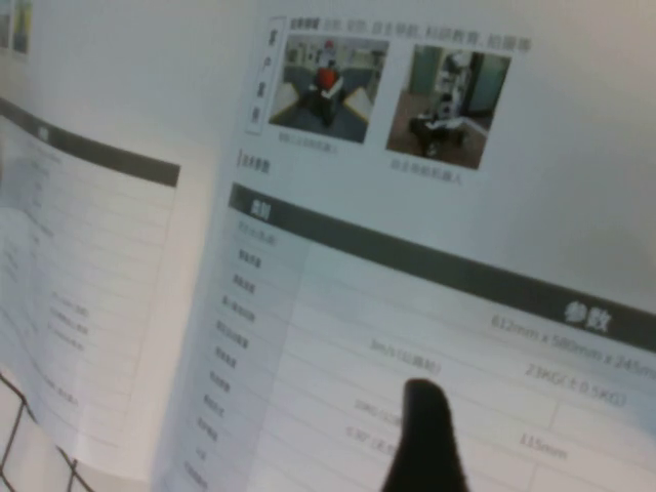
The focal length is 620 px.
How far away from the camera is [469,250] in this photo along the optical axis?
162 millimetres

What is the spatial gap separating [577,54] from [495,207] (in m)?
0.040

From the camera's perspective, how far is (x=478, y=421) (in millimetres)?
161

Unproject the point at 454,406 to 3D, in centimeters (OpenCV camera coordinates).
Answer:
(3.4, 3.9, 16.4)

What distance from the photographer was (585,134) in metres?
0.146

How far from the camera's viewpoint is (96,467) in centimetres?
25.7

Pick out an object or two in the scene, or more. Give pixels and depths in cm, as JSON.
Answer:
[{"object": "grey-barred table", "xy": [410, 251], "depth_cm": 17.2}]

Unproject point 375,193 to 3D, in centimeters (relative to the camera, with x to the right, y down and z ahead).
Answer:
(1.4, -1.9, 17.7)

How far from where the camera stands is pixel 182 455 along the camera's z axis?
22.7 centimetres

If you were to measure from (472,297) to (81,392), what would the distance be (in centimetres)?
17.4

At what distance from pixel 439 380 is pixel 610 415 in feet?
0.136

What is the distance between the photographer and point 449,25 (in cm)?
16.4

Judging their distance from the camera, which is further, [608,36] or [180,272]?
[180,272]

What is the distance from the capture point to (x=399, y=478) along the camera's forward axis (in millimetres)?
84

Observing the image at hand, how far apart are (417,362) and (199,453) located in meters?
0.096

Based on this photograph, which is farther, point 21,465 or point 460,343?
point 21,465

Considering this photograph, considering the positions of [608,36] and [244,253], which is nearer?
[608,36]

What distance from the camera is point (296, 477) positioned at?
19.5 cm
